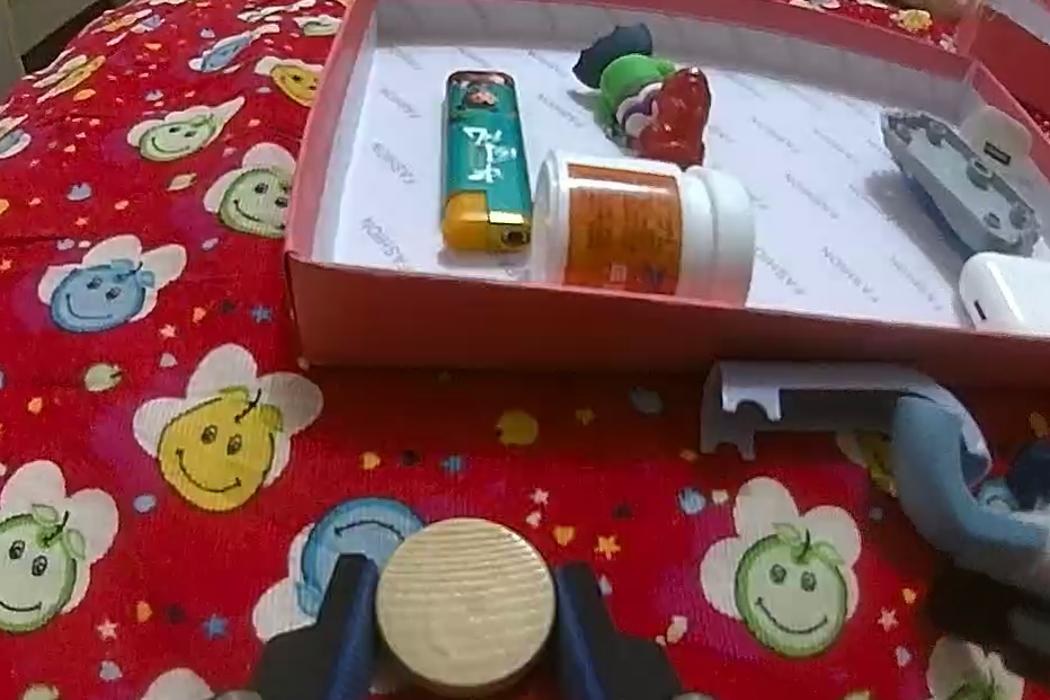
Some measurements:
### If I tell a helper to swap the orange label @ (626,239) with the round wooden disc @ (463,600), in which direction would they carry the orange label @ (626,239) across the image, left or right?
Left.

### If the orange label @ (626,239) is going to bump into the round wooden disc @ (463,600) by moving sideways, it has to move which way in the picture, right or left?
Left.

